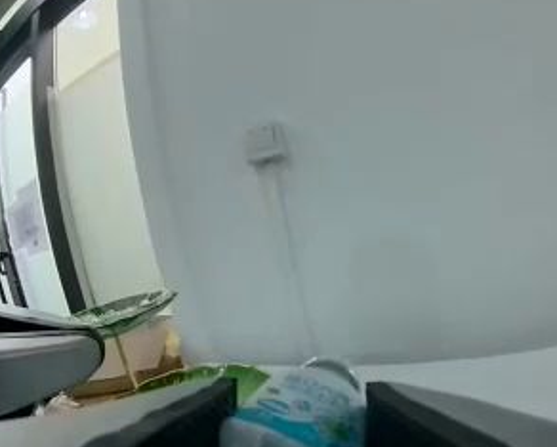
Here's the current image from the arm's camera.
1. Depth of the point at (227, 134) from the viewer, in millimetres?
About 667 millimetres.
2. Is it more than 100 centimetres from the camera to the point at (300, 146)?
No.
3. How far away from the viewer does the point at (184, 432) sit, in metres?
About 0.070 metres.
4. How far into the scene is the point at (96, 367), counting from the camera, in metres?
About 0.133 metres.
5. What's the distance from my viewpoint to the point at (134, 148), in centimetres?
About 72.4 centimetres.
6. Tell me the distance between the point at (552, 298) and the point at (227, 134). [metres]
About 0.833 metres.
